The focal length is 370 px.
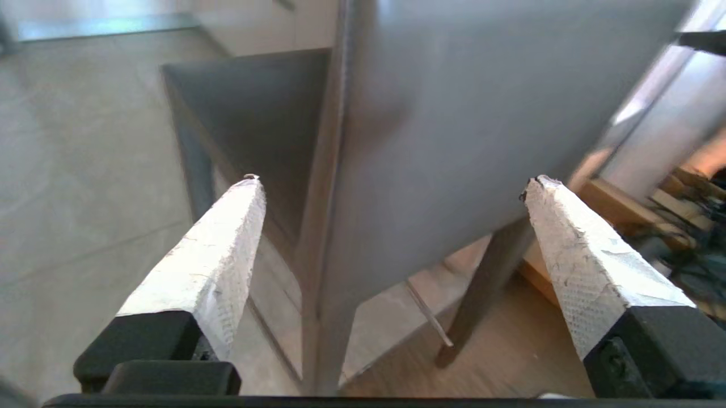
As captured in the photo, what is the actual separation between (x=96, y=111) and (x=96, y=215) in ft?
1.746

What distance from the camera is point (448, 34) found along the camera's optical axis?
172 millimetres

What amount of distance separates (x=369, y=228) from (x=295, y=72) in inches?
13.96

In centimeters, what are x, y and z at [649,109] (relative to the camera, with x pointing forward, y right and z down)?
(93.4, 73.8, -26.0)

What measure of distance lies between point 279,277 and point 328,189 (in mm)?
765

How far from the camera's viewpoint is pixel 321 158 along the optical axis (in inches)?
8.36

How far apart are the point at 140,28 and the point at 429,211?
6.333 feet

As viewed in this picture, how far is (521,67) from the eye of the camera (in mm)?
223

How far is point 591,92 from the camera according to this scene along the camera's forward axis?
30.5 centimetres

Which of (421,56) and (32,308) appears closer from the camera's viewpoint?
(421,56)

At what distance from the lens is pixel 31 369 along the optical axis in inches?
26.62

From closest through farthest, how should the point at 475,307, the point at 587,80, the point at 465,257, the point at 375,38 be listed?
the point at 375,38, the point at 587,80, the point at 475,307, the point at 465,257

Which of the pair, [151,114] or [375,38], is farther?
[151,114]

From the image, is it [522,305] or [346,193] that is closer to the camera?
[346,193]

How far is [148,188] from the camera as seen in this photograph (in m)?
1.063

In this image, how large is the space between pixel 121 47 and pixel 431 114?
75.65 inches

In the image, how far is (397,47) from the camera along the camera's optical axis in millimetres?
165

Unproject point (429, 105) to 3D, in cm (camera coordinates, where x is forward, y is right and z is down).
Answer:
(19.8, 3.5, -5.6)

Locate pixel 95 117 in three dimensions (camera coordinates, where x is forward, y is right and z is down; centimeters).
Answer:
(124.9, -93.7, -32.1)

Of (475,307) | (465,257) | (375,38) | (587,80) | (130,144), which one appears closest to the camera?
(375,38)

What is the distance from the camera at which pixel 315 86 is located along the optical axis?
49.7 cm

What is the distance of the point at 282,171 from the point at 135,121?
1.195 meters

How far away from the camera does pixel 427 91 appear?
19.0cm
